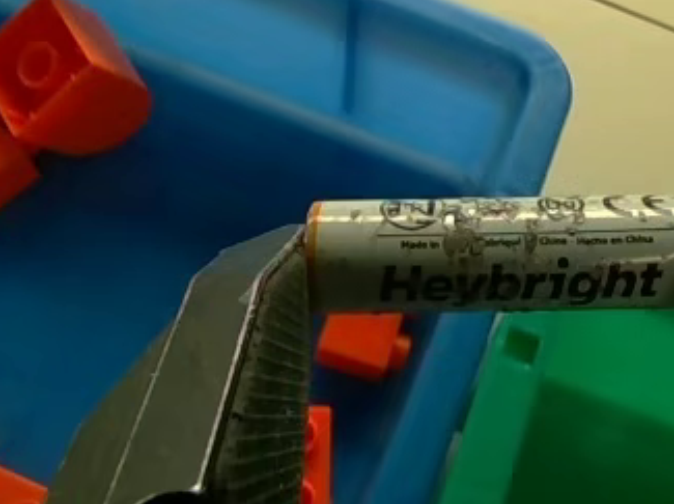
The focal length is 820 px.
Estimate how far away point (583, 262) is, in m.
0.10
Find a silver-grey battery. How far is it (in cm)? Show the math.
Pixel: (511, 256)
Opposite edges: (509, 197), (511, 307)
Apparent size = √((511 − 509)² + (307 − 197)²) = 110 px
Actual size ≈ 1.3 cm
Distance = focal length × actual size / apparent size = 820 × 1.3 / 110 = 9.7 cm
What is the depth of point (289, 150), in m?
0.22
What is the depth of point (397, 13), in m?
0.19
